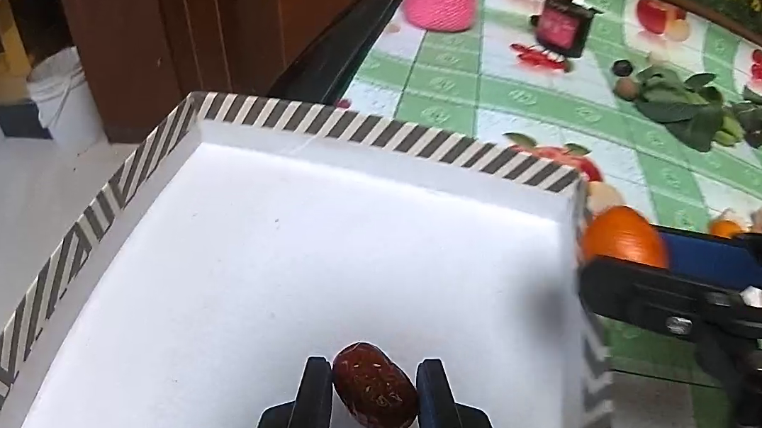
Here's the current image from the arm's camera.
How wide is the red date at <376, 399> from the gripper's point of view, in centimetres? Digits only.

1.9

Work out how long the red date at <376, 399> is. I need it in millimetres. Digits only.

29

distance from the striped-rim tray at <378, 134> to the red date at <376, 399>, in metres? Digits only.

0.151

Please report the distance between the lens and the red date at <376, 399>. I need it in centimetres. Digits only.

11.2

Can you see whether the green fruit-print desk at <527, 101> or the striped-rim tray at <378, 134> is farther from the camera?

green fruit-print desk

